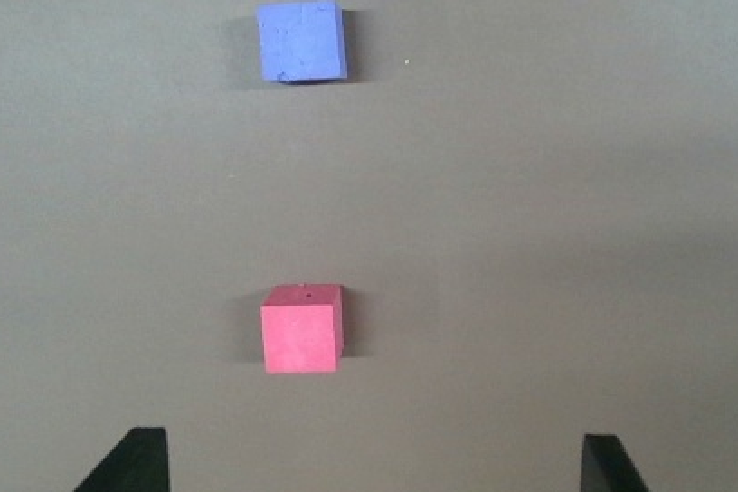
<question>Should someone push the purple-blue cube located at x=302, y=42 leftward, as the camera sees it, to bring it within the gripper's reach?</question>
<answer>No.</answer>
<question>If the items were numbered upward starting from the bottom of the picture, which of the purple-blue cube located at x=302, y=42 or the pinkish-red cube located at x=299, y=313 gets the smaller number?</question>
<answer>The pinkish-red cube.</answer>
<question>Compared with the purple-blue cube located at x=302, y=42, does the pinkish-red cube located at x=299, y=313 have more room between it and the photo's top edge?</question>
<answer>Yes.</answer>
